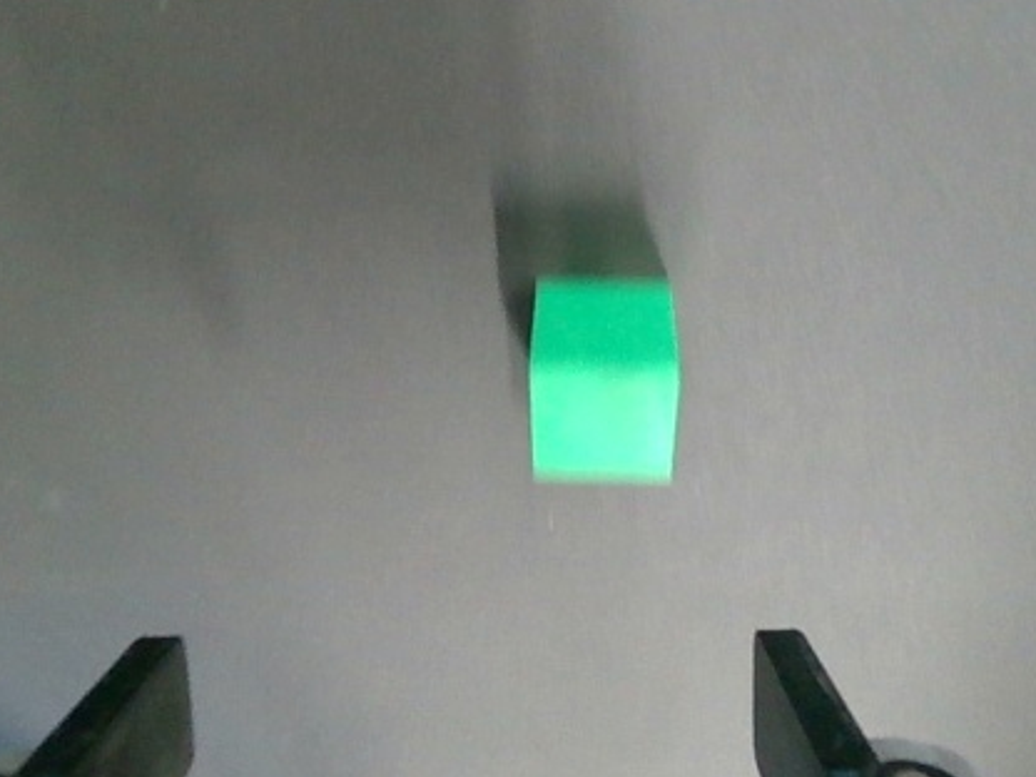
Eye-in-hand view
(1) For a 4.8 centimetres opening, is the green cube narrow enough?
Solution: Yes.
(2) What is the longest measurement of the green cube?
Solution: Approx. 5.0 centimetres.
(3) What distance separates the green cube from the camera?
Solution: Approx. 22.8 centimetres.
